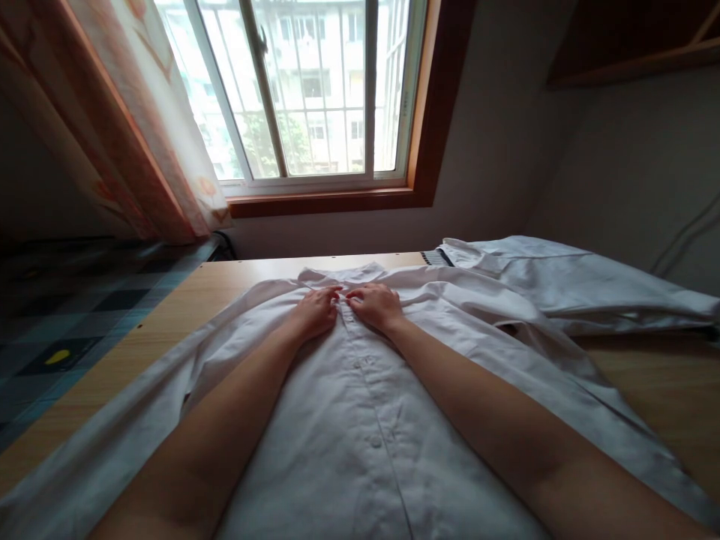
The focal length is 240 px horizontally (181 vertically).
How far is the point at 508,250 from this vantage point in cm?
59.8

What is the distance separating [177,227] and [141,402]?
32.95 inches

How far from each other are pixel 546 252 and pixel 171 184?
1.149 metres

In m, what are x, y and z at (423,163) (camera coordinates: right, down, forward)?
(0.261, -0.589, 1.021)

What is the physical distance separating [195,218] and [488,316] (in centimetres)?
101.7

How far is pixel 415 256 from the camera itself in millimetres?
658

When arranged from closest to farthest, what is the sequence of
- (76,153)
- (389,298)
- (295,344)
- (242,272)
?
1. (295,344)
2. (389,298)
3. (242,272)
4. (76,153)

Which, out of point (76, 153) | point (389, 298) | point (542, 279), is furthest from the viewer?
point (76, 153)

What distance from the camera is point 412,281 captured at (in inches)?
20.55

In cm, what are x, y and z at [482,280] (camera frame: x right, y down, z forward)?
(22.7, 2.6, 46.5)

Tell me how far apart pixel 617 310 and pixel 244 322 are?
0.588 meters

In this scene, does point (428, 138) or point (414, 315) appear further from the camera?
point (428, 138)

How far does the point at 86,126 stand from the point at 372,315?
1038mm

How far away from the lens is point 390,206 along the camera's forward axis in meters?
1.170

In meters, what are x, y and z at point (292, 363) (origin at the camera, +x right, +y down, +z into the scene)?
(-0.094, 0.171, 0.324)

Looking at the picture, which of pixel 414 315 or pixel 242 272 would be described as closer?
pixel 414 315

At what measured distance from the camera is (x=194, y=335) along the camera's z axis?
0.335m

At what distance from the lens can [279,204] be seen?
3.544 ft

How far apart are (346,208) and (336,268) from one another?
677 millimetres

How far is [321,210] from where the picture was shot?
3.716ft

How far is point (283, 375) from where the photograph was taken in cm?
30.1

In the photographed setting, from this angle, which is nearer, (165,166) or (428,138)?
(165,166)

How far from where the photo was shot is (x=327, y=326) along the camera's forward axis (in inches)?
15.04
